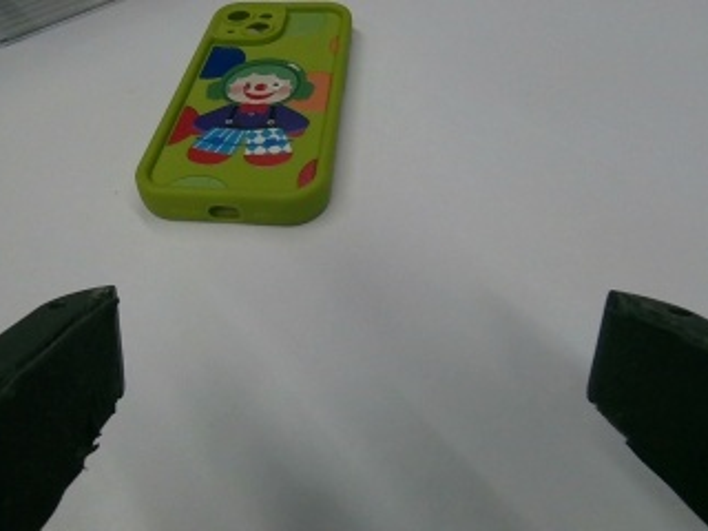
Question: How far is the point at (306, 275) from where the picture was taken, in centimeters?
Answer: about 17 cm

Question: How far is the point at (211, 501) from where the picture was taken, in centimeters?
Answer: about 12 cm

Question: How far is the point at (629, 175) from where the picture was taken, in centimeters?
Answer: about 20 cm

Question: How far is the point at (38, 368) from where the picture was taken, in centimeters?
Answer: about 6 cm

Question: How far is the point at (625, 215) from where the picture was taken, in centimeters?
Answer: about 18 cm

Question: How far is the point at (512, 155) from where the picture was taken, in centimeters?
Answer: about 20 cm

